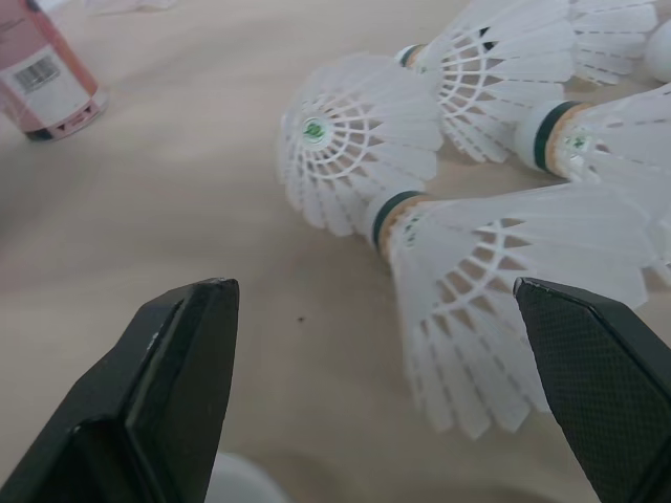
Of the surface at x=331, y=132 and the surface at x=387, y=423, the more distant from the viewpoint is the surface at x=331, y=132.
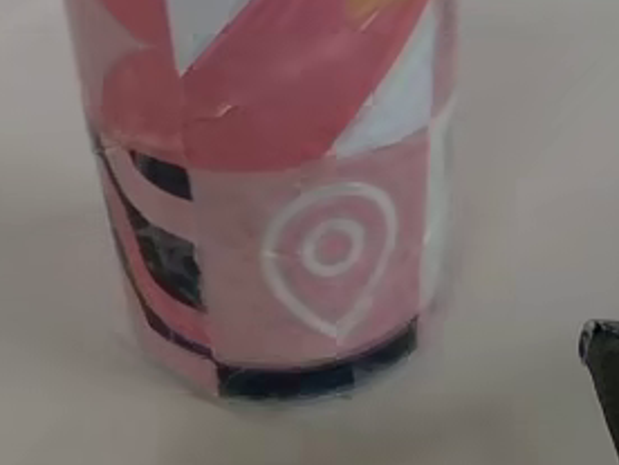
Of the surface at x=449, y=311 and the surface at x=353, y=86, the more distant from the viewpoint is the surface at x=449, y=311.
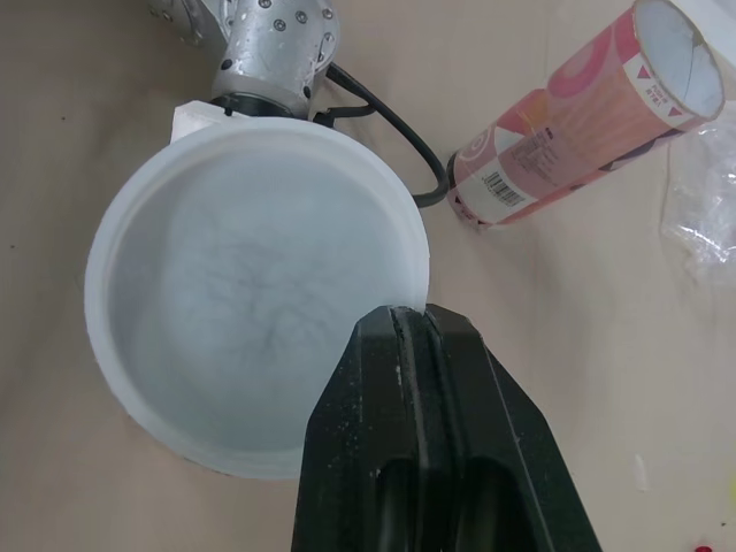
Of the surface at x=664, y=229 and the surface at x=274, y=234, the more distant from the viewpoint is the surface at x=664, y=229.
